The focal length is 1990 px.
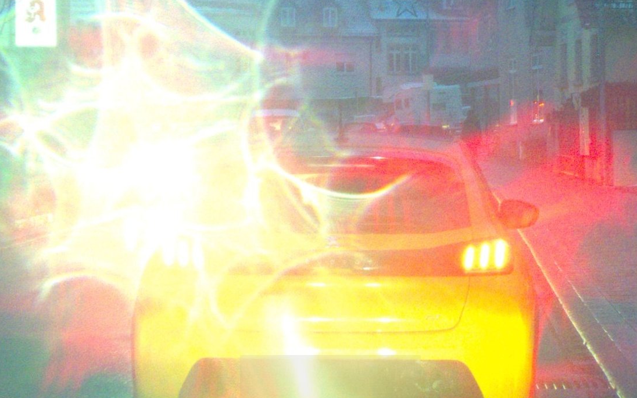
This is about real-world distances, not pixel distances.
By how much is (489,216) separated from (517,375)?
2.21 feet

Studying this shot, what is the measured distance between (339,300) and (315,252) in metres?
0.20

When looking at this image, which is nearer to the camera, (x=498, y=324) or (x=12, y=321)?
(x=498, y=324)

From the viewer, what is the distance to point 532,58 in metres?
71.5

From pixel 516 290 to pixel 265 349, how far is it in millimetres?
1011

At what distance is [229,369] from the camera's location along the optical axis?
7725 millimetres

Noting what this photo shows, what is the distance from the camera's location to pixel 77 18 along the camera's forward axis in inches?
1969

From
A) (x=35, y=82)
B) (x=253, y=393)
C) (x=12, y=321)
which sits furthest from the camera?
(x=35, y=82)

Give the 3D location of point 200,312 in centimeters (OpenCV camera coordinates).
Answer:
(-46, 44, 780)

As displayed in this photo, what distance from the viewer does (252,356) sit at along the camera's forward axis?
767 cm

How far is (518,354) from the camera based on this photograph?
774 centimetres

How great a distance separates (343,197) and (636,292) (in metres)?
9.40

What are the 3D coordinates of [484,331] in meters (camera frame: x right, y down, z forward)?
(0.65, 0.51, 7.75)

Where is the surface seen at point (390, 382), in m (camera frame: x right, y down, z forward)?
(0.27, 0.70, 7.63)

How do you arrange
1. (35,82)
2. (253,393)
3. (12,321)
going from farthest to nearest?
(35,82) > (12,321) > (253,393)

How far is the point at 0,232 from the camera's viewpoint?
26.1m

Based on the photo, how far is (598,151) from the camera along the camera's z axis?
138ft

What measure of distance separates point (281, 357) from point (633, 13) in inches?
1804

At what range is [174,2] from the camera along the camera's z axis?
161 ft

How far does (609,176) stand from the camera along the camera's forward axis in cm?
4564

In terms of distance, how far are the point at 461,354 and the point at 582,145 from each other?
42265mm

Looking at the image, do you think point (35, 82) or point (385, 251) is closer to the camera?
point (385, 251)
